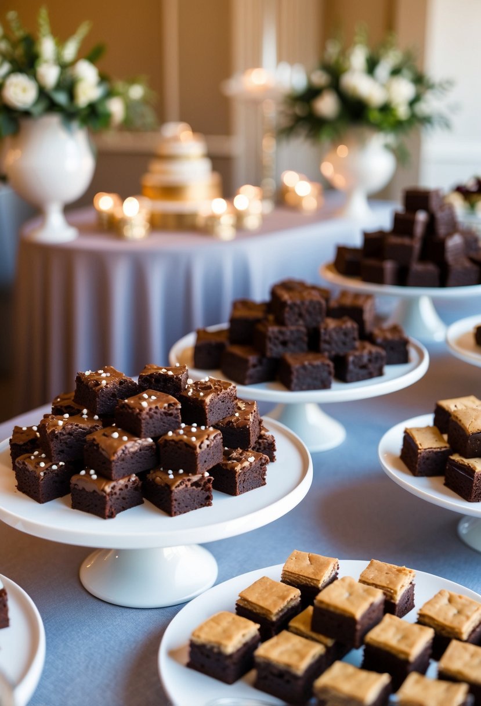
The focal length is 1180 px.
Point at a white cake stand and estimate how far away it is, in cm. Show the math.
Location: (308, 400)
Edge pixels: (170, 364), (416, 381)
Size in the image = sqrt((416 - 170)^2 + (381 - 364)^2) = 247 px
Physical size ≈ 29.6 cm
Depth = focal length * physical size / size in the image = 1180 * 29.6 / 247 = 141.4 cm
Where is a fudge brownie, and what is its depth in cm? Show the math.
Location: (398, 648)
Edge pixels: (364, 652), (431, 644)
Size in the image = sqrt((431 - 364)^2 + (652 - 644)^2) = 67 px
Physical size ≈ 5.9 cm
Depth = focal length * physical size / size in the image = 1180 * 5.9 / 67 = 103.9 cm
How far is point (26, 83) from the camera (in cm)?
195.5
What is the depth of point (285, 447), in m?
1.242
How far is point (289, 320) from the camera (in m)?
1.428
